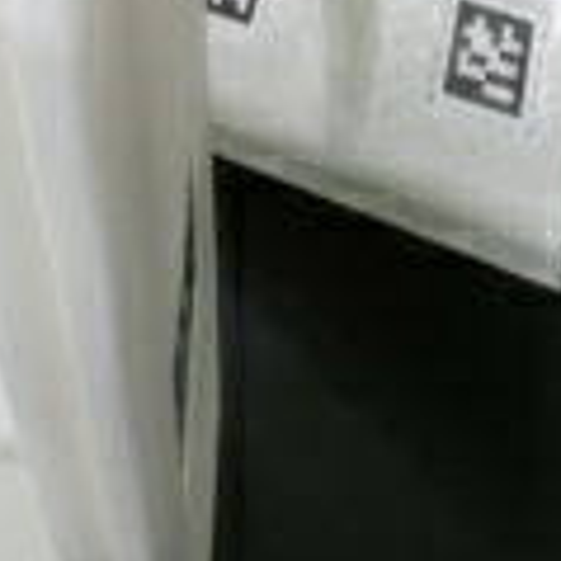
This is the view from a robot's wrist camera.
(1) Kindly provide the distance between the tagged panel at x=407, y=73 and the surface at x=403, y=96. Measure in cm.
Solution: Approx. 0.5 centimetres
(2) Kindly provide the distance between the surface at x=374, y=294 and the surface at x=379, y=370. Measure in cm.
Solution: Approx. 1.3 centimetres
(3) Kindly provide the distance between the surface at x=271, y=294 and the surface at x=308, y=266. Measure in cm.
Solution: Approx. 1.1 centimetres
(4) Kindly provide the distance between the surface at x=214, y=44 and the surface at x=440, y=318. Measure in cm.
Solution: Approx. 7.5 centimetres
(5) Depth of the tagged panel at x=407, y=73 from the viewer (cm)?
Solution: Approx. 19.5 centimetres
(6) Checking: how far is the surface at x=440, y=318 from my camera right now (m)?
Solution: Approx. 0.197 metres
